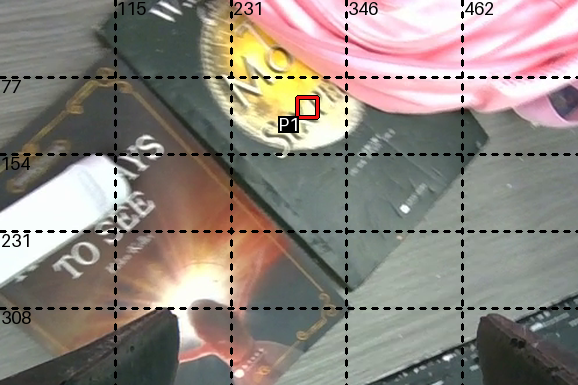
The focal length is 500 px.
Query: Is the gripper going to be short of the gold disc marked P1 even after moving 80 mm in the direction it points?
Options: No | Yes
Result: Yes
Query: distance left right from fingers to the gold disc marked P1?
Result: Left 14 mm.
